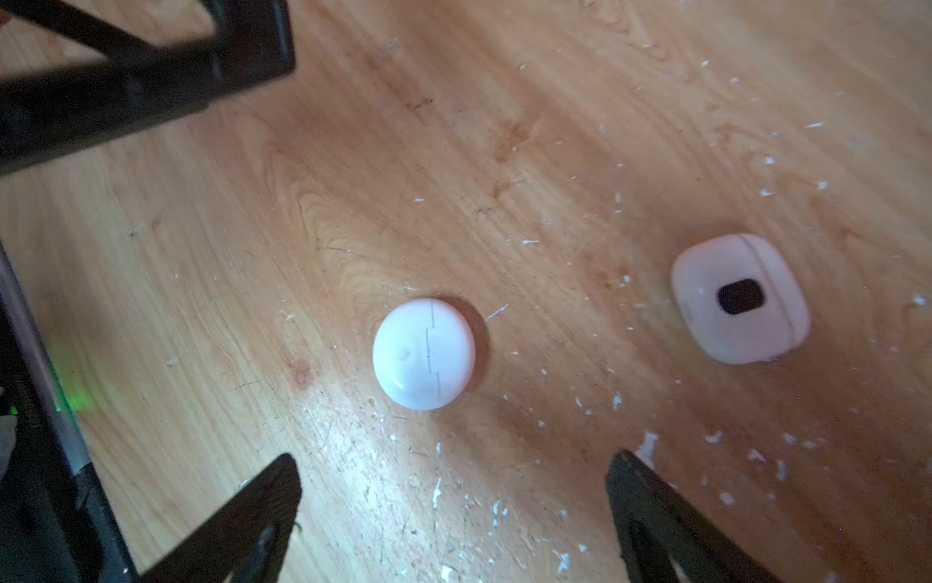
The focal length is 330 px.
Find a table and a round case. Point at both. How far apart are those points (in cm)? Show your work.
Table: at (505, 127), depth ≈ 19.4 cm
Round case: at (423, 353), depth ≈ 15.2 cm
Difference across the image ≈ 12.6 cm
Depth difference = 19.4 - 15.2 = 4.2 cm
Total distance = √(difference across the image² + depth difference²) = √(12.6² + 4.2²) = 13.3 cm
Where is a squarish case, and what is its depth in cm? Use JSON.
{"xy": [736, 333], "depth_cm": 14.0}
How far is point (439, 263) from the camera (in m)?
0.181
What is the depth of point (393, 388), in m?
0.152
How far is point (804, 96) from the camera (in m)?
0.181
